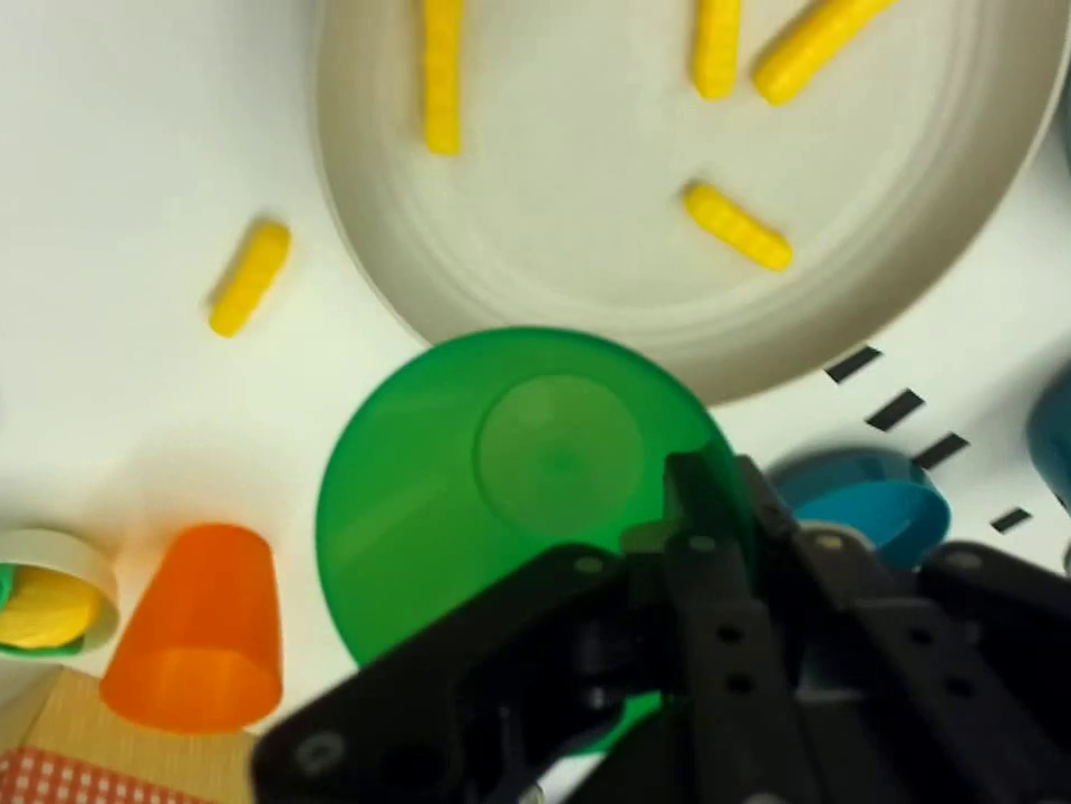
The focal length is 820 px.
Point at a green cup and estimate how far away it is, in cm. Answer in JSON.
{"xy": [443, 481], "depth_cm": 17.7}
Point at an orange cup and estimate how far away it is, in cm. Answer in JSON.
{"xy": [198, 627], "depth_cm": 36.9}
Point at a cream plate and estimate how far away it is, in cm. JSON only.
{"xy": [567, 223], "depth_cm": 32.4}
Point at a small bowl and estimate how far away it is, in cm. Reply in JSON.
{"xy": [23, 592], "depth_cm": 38.6}
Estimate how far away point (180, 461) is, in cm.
38.8
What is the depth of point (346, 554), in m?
0.173
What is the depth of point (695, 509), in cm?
14.1
